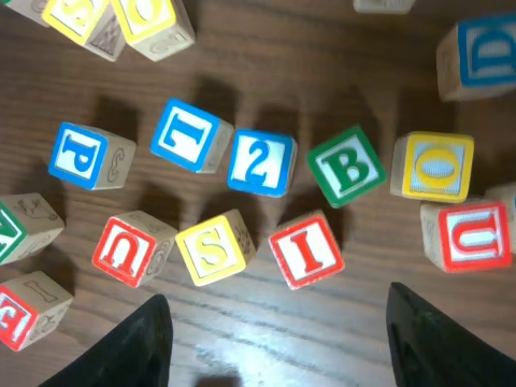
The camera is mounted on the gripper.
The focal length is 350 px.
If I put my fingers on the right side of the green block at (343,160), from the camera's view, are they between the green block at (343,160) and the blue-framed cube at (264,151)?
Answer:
no
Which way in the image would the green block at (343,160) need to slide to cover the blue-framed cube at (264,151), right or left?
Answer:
left
